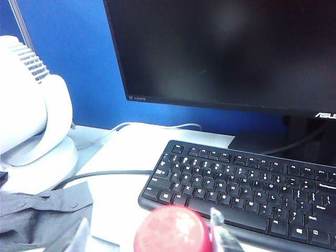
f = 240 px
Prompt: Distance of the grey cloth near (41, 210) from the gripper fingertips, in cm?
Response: The grey cloth near (41, 210) is 34.2 centimeters away.

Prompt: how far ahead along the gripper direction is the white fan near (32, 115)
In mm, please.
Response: About 311 millimeters, forward only.

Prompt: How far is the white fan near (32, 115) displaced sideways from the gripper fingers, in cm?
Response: 24.8 centimeters left, roughly.

